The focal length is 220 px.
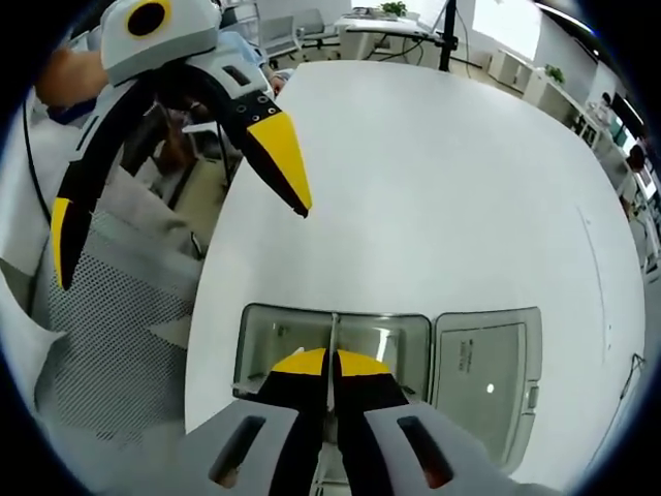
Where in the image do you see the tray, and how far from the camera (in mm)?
(270, 341), 156 mm

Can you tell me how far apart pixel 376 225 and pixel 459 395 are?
15.8cm

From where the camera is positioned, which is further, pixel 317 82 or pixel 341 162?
pixel 317 82

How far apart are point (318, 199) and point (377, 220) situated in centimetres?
6.2

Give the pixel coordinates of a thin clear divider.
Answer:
(333, 329)

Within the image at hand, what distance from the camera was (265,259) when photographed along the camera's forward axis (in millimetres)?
190

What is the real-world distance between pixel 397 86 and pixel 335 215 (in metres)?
0.343

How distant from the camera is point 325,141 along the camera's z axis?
253 millimetres

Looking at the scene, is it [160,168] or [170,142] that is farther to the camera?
[160,168]

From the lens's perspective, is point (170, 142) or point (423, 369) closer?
point (423, 369)

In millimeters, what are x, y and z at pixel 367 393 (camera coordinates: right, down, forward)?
(13, 51, 67)

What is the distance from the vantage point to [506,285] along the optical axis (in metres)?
0.159

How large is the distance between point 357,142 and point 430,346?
239mm

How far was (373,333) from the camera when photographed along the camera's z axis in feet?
0.507

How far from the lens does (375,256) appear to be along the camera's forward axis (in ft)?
0.601

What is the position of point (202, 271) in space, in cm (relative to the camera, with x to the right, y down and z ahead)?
(-12.8, 1.8, 19.1)

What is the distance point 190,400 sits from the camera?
0.136m

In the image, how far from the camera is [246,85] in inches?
3.18

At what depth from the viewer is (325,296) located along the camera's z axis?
172 mm
